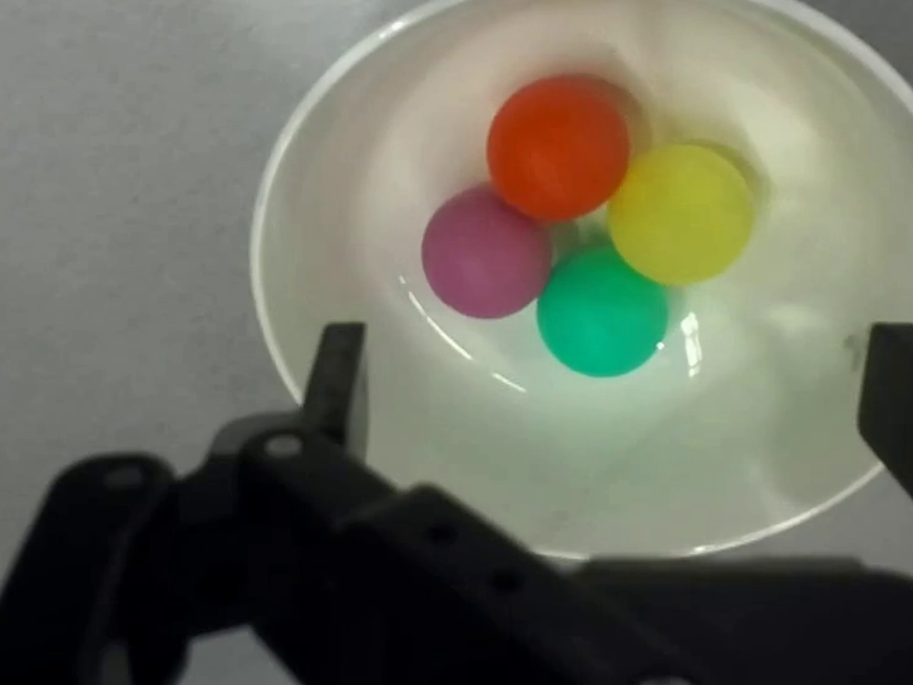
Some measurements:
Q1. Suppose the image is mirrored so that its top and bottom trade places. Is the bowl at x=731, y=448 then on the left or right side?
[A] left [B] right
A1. [B]

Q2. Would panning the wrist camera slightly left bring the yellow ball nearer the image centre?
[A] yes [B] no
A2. [B]

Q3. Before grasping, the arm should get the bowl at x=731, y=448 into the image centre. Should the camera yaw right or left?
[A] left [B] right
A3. [B]

